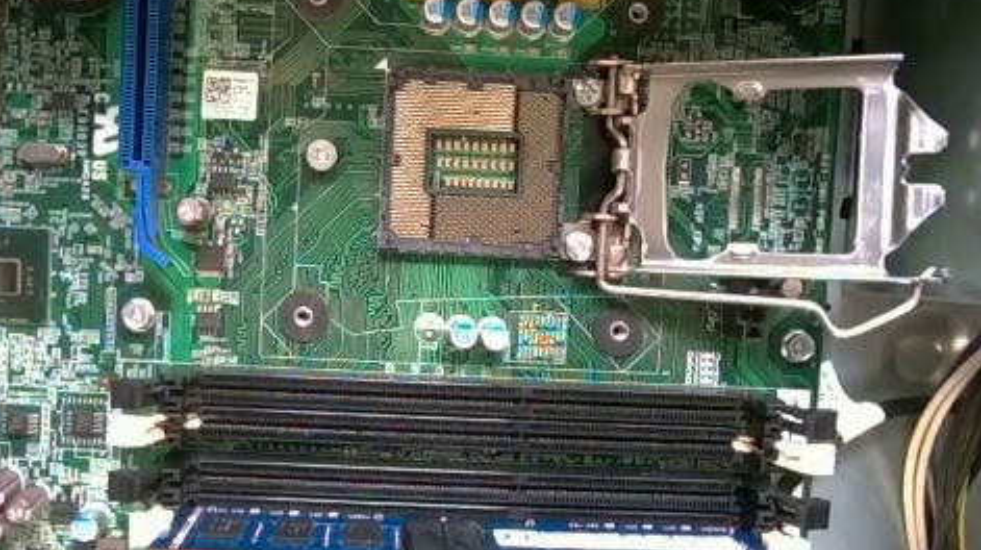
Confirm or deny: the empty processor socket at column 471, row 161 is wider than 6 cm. no
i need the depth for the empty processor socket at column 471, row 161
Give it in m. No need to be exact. around 0.19 m
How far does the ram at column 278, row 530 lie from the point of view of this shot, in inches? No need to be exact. around 7 in
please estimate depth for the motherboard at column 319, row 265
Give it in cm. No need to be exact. around 20 cm
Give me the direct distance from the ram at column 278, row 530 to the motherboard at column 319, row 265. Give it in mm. around 61 mm
